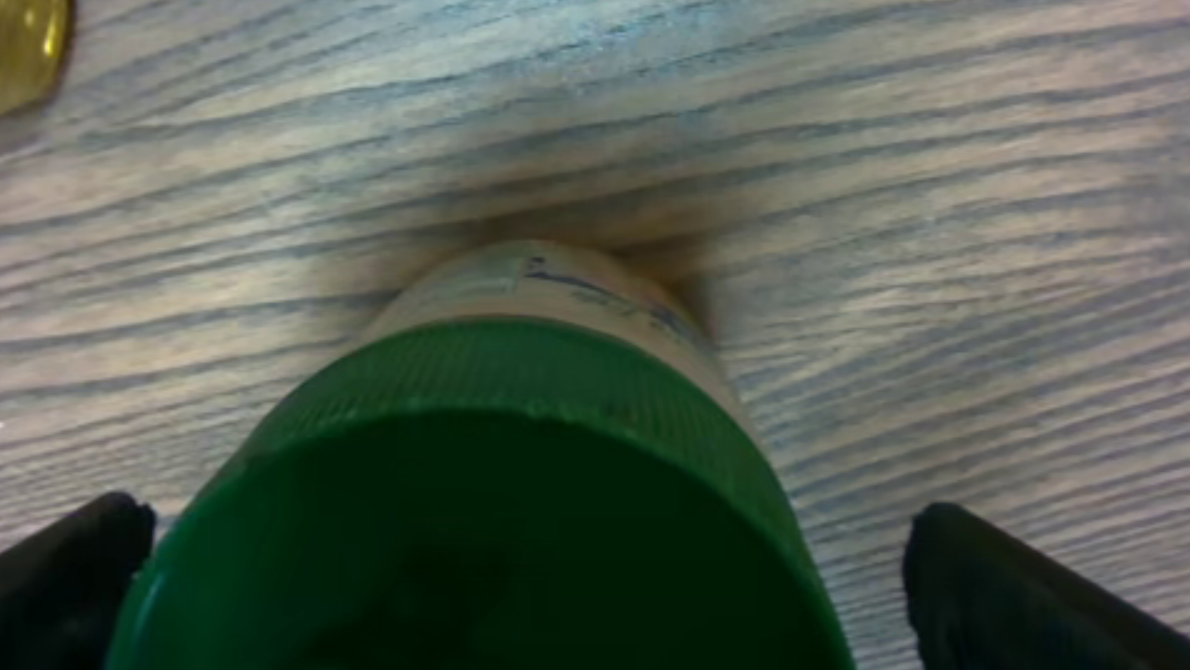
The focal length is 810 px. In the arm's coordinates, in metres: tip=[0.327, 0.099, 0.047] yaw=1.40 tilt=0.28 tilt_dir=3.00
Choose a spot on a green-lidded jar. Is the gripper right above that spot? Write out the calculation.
Green-lidded jar: at (493, 523)
Where the gripper would land: (548, 541)
Error right in the image ≈ -0.004 m
Error up in the image ≈ 0.016 m
Image right, in the arm's axes = (cos(yaw), sin(yaw)) = (cos(1.40), sin(1.40)) = (0.170, 0.985)
Image up, in the arm's axes = (-sin(yaw), cos(yaw)) = (-0.985, 0.170)
Move = error right · image right + error up · image up = -0.004 · (0.170, 0.985) + 0.016 · (-0.985, 0.170) = (-0.016, -0.001) m
Goal = tip + move = (0.327, 0.099) + (-0.016, -0.001) = (0.311, 0.098) m
Length of the move = √((-0.016)² + (-0.001)²) = 0.016 m
Lined up (within 0.02 m)? 0.016 < 0.02, so yes
